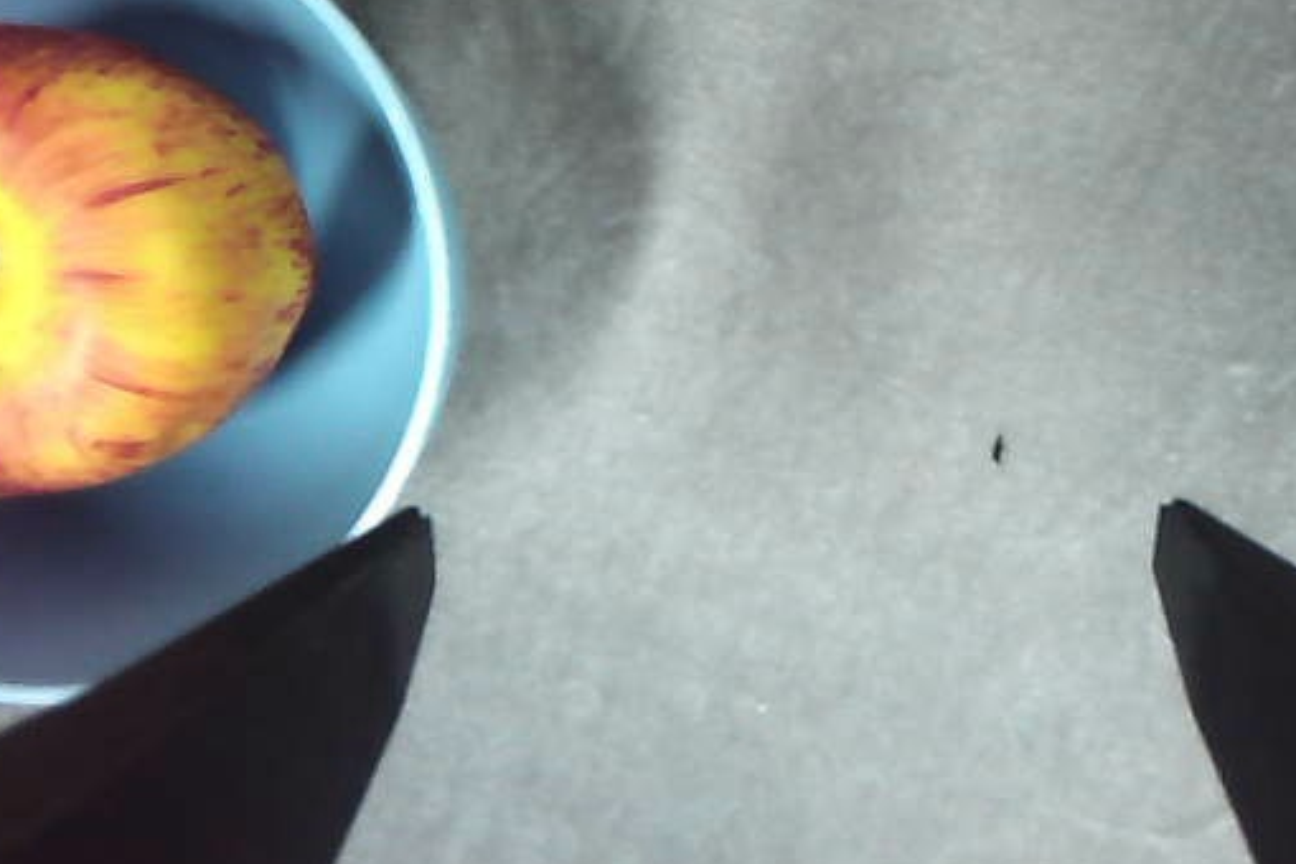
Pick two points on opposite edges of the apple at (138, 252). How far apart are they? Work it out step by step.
True size ~ 6.3 cm
Edge pixels: (138, 49), (138, 468)
Size in the image = 468 - 49 = 419 px
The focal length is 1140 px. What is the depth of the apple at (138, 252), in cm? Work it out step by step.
Depth = focal length * true size / size in the image = 1140 * 6.3 / 419 = 17.1 cm
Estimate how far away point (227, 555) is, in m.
0.191
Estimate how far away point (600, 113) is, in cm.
22.1
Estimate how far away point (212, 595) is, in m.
0.183
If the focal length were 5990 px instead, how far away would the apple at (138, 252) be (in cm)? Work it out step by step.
Depth = focal length * true size / size in the image = 5990 * 6.3 / 419 = 90.1 cm
